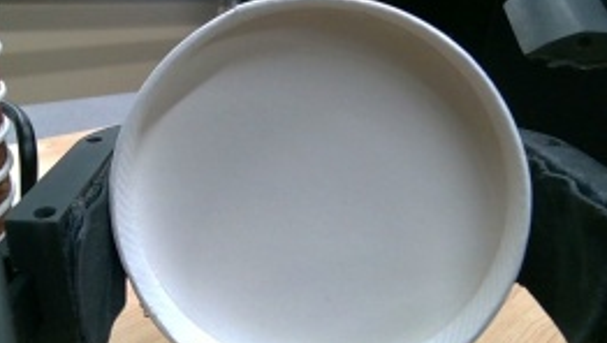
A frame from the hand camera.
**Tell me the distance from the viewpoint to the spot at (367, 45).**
88 mm.

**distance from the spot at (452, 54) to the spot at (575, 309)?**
44 mm.

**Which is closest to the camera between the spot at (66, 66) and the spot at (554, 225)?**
The spot at (554, 225).

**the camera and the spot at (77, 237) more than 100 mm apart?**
No.

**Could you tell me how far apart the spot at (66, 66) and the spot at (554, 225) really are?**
1773 mm.

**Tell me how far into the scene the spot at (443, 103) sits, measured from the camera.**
89 mm.

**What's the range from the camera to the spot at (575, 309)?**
82 mm.

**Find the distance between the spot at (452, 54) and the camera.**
85 mm.

